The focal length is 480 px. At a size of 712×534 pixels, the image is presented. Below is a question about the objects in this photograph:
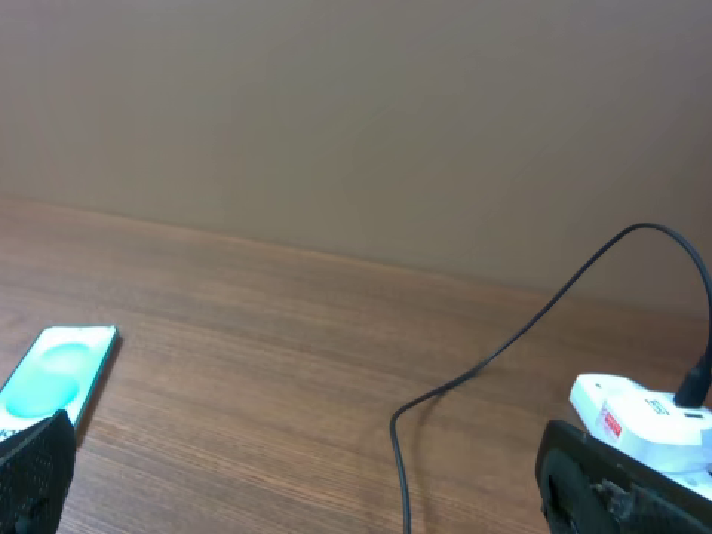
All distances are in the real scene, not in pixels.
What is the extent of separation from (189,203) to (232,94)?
6.76 inches

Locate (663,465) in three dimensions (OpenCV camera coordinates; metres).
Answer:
(0.189, 0.123, 0.316)

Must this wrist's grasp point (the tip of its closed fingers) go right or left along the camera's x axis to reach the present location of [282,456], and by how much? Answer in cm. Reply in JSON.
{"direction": "left", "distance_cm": 4.1}

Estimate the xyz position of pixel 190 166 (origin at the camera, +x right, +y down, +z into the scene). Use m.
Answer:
(-0.232, -0.140, 0.652)

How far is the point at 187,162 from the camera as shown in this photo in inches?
25.65

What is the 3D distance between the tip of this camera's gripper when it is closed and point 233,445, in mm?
262

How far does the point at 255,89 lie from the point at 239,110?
0.116 ft

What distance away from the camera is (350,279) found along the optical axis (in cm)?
58.7

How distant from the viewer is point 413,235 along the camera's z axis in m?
0.63

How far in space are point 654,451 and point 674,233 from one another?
285mm

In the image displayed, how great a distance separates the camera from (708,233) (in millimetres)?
558

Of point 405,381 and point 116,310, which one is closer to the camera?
point 405,381

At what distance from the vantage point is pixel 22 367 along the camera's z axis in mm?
364

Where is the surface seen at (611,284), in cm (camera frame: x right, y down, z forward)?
(30.0, 2.0, 60.0)

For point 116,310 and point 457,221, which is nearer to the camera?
point 116,310

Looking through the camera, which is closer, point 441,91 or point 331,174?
point 441,91

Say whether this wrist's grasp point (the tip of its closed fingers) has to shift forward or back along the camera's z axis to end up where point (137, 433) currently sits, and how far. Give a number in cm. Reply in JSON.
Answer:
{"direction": "forward", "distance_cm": 23.0}

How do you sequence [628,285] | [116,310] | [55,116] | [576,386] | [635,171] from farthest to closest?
[55,116] > [628,285] > [635,171] > [116,310] > [576,386]

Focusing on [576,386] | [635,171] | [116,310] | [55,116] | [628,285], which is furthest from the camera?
[55,116]

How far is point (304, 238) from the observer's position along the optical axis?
2.163ft

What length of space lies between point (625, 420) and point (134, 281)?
0.47m

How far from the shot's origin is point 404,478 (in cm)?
32.2

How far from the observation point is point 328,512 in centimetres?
29.1

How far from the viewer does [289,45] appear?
56.3 cm

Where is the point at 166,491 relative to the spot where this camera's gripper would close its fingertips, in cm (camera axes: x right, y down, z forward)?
(-10.7, 10.5, 19.2)

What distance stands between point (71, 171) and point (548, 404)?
709mm

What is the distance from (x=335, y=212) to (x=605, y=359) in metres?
0.34
